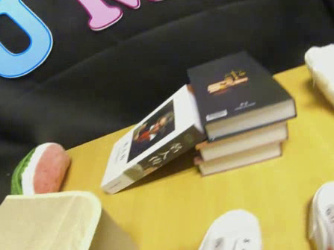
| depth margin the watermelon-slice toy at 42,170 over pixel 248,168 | 11.1cm |
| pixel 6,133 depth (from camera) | 82.7cm |
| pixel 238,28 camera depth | 72.0cm |
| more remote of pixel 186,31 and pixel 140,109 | Pixel 140,109 |
